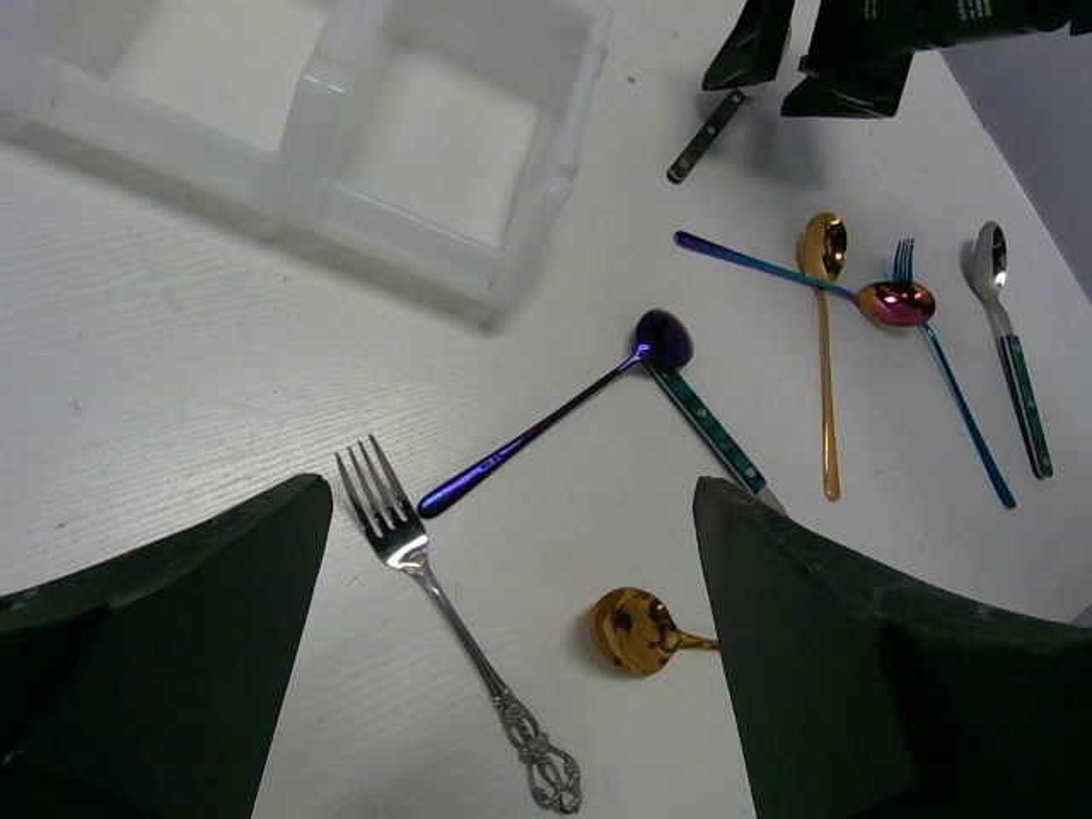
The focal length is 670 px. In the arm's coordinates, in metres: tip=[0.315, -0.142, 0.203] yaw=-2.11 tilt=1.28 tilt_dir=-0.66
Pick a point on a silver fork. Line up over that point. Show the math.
Silver fork: at (396, 533)
Where the gripper would land: (374, 589)
Offset right in the picture: about 0.008 m
Offset up in the picture: about 0.027 m
Picture right, in the arm's axes = (cos(yaw), sin(yaw)) = (cos(-2.11), sin(-2.11)) = (-0.513, -0.858)
Picture up, in the arm's axes = (-sin(yaw), cos(yaw)) = (0.858, -0.513)
Move = offset right * picture right + offset up * picture up = 0.008 * (-0.513, -0.858) + 0.027 * (0.858, -0.513) = (0.019, -0.021) m
New position = tip + move = (0.315, -0.142) + (0.019, -0.021) = (0.334, -0.163) m
Length of the move = sqrt(0.019^2 + (-0.021)^2) = 0.028 m
Lined up already (within 0.02 m)? 0.028 >= 0.02, so no
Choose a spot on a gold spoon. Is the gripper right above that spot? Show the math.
Gold spoon: at (635, 632)
Where the gripper would land: (374, 589)
Offset right in the picture: about 0.125 m
Offset up in the picture: about -0.017 m
Picture right, in the arm's axes = (cos(yaw), sin(yaw)) = (cos(-2.11), sin(-2.11)) = (-0.513, -0.858)
Picture up, in the arm's axes = (-sin(yaw), cos(yaw)) = (0.858, -0.513)
Move = offset right * picture right + offset up * picture up = 0.125 * (-0.513, -0.858) + (-0.017) * (0.858, -0.513) = (-0.079, -0.099) m
New position = tip + move = (0.315, -0.142) + (-0.079, -0.099) = (0.236, -0.241) m
Length of the move = sqrt((-0.079)^2 + (-0.099)^2) = 0.127 m
Lined up (within 0.02 m)? 0.127 >= 0.02, so no
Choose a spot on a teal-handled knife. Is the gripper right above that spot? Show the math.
Teal-handled knife: at (741, 468)
Where the gripper would land: (374, 589)
Offset right in the picture: about 0.208 m
Offset up in the picture: about 0.078 m
Picture right, in the arm's axes = (cos(yaw), sin(yaw)) = (cos(-2.11), sin(-2.11)) = (-0.513, -0.858)
Picture up, in the arm's axes = (-sin(yaw), cos(yaw)) = (0.858, -0.513)
Move = offset right * picture right + offset up * picture up = 0.208 * (-0.513, -0.858) + 0.078 * (0.858, -0.513) = (-0.040, -0.218) m
New position = tip + move = (0.315, -0.142) + (-0.040, -0.218) = (0.275, -0.360) m
Length of the move = sqrt((-0.040)^2 + (-0.218)^2) = 0.222 m
Lined up (within 0.02 m)? 0.222 >= 0.02, so no
